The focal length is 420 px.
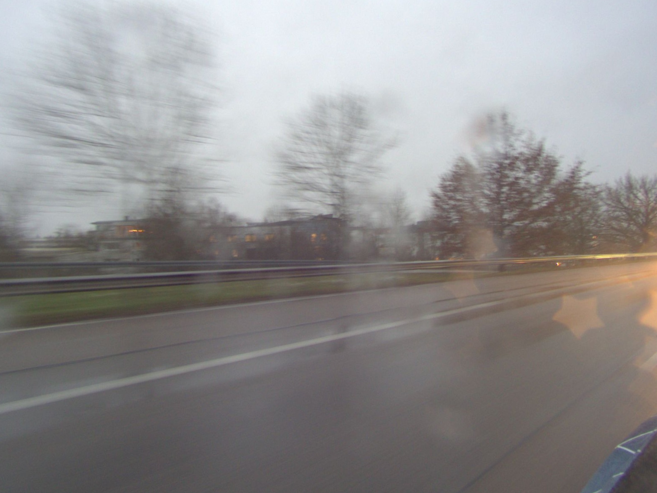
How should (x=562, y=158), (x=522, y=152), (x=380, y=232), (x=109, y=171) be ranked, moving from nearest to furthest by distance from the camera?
(x=109, y=171)
(x=562, y=158)
(x=522, y=152)
(x=380, y=232)

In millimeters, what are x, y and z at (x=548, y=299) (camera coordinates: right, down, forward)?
(5585, 1297, 11190)

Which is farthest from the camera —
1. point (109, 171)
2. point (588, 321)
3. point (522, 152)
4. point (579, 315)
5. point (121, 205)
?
point (522, 152)

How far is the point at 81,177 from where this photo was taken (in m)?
11.8

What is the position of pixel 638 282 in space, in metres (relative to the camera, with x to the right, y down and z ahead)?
(11.50, 1.28, 16.58)

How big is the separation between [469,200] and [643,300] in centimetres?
2243

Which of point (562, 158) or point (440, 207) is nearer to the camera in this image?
point (562, 158)

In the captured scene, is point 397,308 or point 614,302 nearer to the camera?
point 397,308

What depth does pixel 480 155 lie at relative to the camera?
114ft

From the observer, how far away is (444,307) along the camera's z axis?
9737 mm

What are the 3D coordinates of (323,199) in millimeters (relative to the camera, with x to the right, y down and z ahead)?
(-218, -1929, 17812)

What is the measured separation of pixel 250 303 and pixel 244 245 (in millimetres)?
25482

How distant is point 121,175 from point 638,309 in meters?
12.9

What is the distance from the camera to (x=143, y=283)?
29.5 ft

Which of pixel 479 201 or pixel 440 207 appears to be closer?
pixel 479 201

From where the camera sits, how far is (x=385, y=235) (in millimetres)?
51552

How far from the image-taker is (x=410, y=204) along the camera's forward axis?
51359 millimetres

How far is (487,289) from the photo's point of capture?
13.6m

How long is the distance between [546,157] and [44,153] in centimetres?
3623

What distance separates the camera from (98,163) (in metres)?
10.4

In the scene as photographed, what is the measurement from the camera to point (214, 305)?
9.40 metres

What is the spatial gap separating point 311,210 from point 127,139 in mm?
8144

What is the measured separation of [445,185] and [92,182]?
33.0 metres
